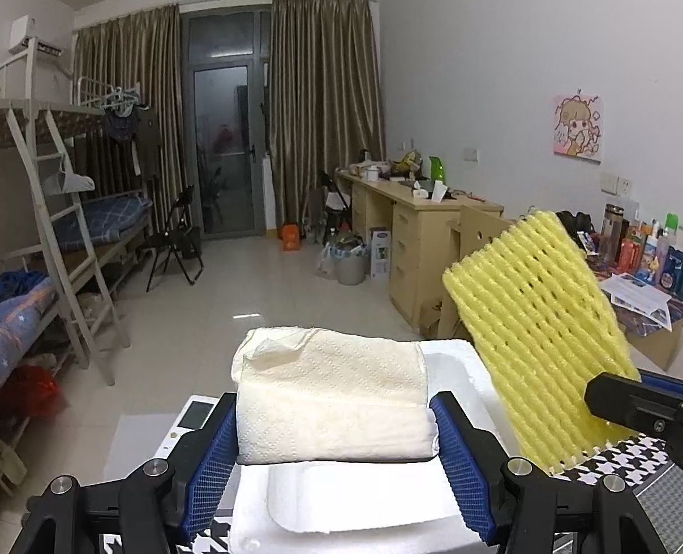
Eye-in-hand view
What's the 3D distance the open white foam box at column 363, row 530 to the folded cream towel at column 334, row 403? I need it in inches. 3.2 in
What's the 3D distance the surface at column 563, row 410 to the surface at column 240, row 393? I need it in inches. 5.1 in
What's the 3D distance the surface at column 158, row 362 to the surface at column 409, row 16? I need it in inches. 133.5 in
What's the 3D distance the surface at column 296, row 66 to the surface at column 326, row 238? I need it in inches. 73.1 in
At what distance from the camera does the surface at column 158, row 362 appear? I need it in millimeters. 1707 mm
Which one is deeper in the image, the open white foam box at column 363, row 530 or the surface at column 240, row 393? The open white foam box at column 363, row 530
